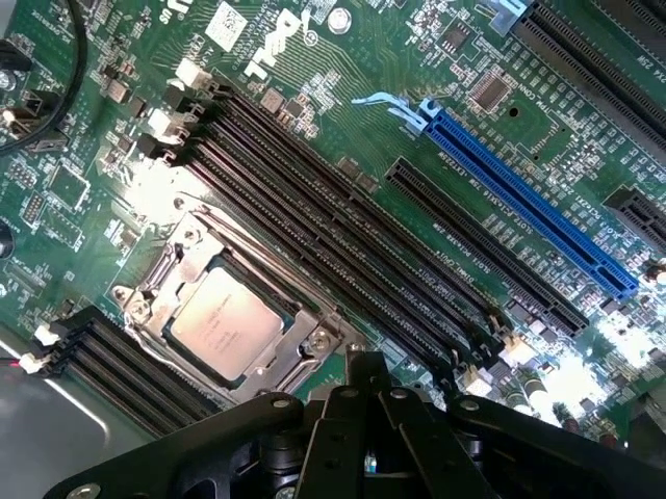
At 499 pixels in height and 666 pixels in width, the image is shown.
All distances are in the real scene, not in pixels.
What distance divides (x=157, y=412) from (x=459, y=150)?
18.7cm

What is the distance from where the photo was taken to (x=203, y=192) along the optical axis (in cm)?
17.0

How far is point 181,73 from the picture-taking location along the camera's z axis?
0.139m

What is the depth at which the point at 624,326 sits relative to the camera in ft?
0.504

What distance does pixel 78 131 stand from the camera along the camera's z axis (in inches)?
6.78

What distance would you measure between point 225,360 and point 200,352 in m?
0.012

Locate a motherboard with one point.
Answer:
(313, 74)

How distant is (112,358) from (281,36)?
0.166 metres

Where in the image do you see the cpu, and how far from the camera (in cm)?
[225,321], 17.6 cm

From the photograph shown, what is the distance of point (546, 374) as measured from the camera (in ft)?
0.538

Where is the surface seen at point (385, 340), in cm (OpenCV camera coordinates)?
(2.2, 3.6, 17.4)

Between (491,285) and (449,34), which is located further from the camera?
(491,285)

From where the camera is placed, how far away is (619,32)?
0.128 metres

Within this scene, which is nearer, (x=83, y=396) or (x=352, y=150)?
(x=352, y=150)

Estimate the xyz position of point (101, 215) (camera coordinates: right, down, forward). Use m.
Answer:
(-0.103, -0.017, 0.182)

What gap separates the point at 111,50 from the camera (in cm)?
15.9

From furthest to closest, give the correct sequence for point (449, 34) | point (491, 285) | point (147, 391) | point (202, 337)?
point (147, 391) → point (202, 337) → point (491, 285) → point (449, 34)

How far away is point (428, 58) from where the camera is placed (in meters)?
0.140

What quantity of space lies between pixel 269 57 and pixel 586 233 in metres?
0.132
